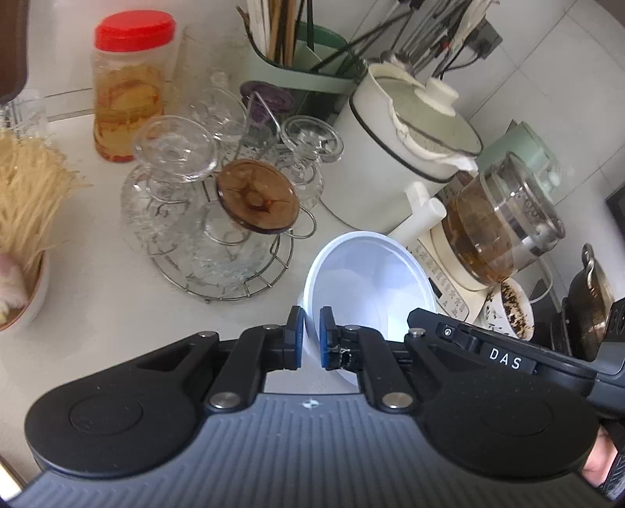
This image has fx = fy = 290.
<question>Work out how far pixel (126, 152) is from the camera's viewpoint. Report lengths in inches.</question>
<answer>11.5</answer>
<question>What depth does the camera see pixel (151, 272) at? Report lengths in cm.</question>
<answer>25.6</answer>
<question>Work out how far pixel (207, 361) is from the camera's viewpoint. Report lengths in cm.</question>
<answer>8.1</answer>
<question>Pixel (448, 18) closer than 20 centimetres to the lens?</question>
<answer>No</answer>
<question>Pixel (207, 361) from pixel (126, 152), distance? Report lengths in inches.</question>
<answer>12.8</answer>
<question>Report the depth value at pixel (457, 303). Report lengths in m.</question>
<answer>0.376</answer>
